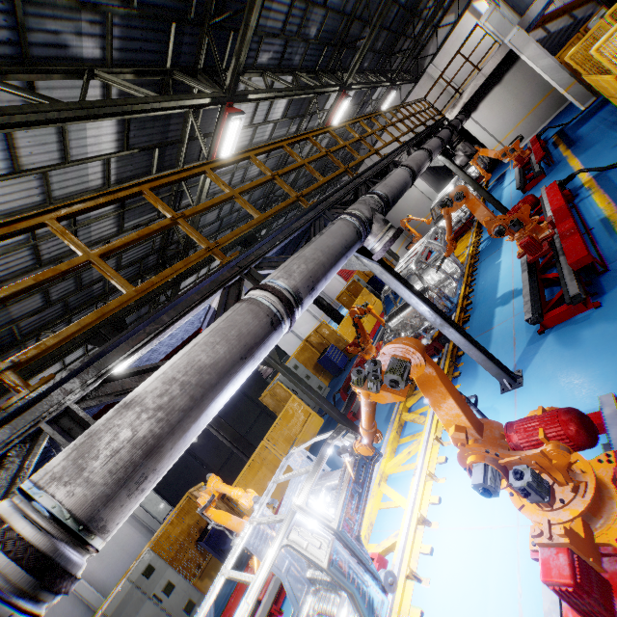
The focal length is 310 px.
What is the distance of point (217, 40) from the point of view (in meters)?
7.59

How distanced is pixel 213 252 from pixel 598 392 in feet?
15.5

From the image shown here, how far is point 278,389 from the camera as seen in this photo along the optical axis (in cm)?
1173

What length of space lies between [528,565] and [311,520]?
2.15 m

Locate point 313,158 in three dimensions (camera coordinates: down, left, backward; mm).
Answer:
(-2802, -99, -5766)

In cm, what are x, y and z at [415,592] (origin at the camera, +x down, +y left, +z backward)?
(341, -129, -371)

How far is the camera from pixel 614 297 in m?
4.39

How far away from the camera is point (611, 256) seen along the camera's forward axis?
5027 mm

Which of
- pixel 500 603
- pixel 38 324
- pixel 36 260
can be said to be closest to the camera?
pixel 500 603

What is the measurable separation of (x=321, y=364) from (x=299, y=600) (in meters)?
10.2

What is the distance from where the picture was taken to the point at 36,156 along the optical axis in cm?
606

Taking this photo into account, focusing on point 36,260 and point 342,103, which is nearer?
point 36,260

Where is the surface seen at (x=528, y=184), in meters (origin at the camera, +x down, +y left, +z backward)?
(-4.22, -7.50, -10.51)

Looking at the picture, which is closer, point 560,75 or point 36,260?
point 36,260

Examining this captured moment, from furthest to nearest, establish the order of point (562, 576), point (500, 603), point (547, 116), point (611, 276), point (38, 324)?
point (547, 116), point (38, 324), point (611, 276), point (500, 603), point (562, 576)

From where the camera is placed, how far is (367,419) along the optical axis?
10.4 ft

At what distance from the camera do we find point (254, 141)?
12.4m

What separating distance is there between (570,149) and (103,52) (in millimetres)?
13306

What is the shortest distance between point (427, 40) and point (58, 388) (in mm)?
30147

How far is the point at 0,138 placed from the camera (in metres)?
5.37

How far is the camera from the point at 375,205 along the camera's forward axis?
454 cm

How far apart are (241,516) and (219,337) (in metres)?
8.58

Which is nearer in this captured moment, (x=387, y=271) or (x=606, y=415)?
(x=606, y=415)
